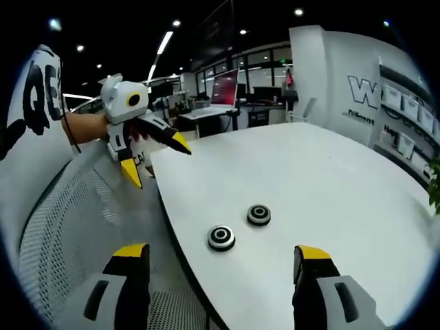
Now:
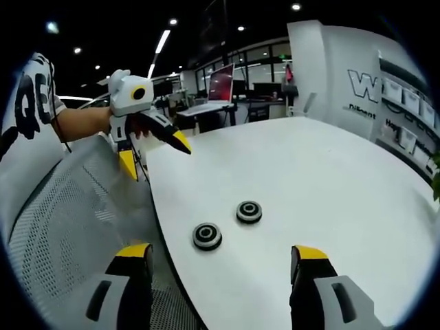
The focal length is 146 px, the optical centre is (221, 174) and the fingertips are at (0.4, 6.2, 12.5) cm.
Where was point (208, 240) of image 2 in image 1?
[223, 242]
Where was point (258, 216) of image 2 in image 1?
[268, 219]
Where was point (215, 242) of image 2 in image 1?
[229, 244]
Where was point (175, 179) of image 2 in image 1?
[182, 181]
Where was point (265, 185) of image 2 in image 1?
[271, 189]
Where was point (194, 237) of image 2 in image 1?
[209, 238]
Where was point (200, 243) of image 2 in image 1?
[215, 244]
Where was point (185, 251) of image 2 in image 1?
[200, 251]
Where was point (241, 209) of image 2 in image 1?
[252, 212]
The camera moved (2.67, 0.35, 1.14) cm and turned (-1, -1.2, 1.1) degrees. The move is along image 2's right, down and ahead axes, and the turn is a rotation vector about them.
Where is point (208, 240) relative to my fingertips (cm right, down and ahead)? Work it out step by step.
Match in image 1: (223, 242)
Lens distortion: too large to triangulate
Depth ≈ 18.4 cm
Right of the camera ≈ -1.8 cm
Down from the camera ≈ 9.1 cm
Offset = (right, down, depth) - fingertips = (-1.8, 9.1, 18.4) - (0.4, 6.2, 12.5) = (-2.2, 2.9, 5.9) cm
Would the fingertips close on that exact spot? no
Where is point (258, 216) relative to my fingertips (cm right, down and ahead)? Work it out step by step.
Match in image 1: (268, 219)
Lens distortion: too large to triangulate
Depth ≈ 21.1 cm
Right of the camera ≈ 5.7 cm
Down from the camera ≈ 6.5 cm
Offset = (right, down, depth) - fingertips = (5.7, 6.5, 21.1) - (0.4, 6.2, 12.5) = (5.3, 0.3, 8.6) cm
Would the fingertips close on that exact spot? no
